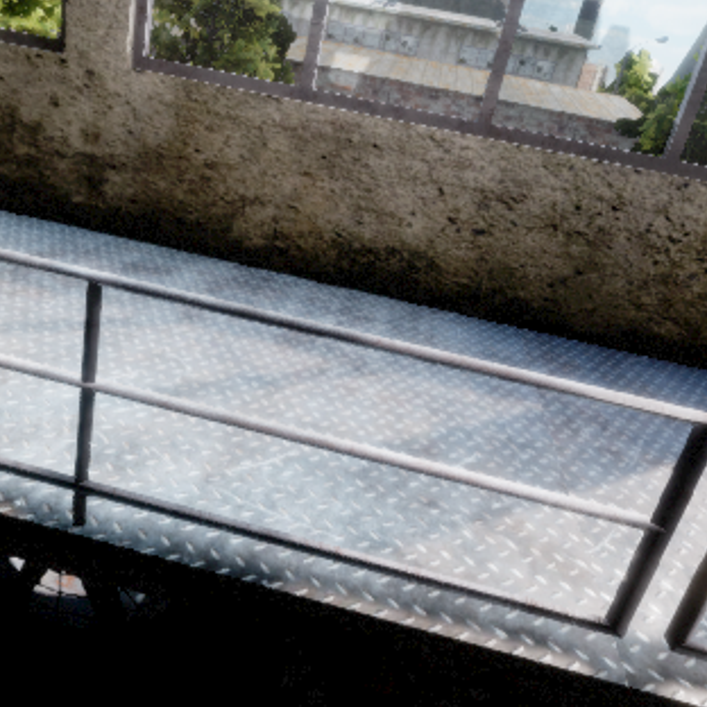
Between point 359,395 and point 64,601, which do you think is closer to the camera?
point 359,395

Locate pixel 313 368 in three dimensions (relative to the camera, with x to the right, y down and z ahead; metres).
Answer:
(-0.17, 0.06, 2.98)

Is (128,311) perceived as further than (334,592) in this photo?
Yes

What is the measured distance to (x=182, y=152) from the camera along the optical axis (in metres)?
3.87

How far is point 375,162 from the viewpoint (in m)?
3.80

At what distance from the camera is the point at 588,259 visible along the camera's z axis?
3878mm

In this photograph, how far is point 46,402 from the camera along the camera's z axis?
227 cm

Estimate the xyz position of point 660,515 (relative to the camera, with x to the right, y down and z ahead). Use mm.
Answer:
(637, 343, 1595)

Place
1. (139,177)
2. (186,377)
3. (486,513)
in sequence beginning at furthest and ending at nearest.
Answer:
(139,177)
(186,377)
(486,513)

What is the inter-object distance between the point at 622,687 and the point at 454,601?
409mm

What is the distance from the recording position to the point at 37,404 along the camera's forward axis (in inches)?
88.5

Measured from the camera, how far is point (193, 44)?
20455 millimetres

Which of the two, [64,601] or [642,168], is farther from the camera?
[64,601]

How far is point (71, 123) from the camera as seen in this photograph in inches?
152

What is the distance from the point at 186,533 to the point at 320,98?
104 inches

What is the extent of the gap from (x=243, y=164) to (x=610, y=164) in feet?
6.06

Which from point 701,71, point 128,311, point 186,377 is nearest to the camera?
point 186,377

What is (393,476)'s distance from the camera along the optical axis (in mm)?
2334

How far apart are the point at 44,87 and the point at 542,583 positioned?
3.51 meters

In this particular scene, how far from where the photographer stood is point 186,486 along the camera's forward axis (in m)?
2.03

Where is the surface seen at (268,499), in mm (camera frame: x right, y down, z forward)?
(-251, 422, 2066)

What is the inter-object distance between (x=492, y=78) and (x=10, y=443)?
2.85 metres

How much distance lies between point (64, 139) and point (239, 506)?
2.80 m
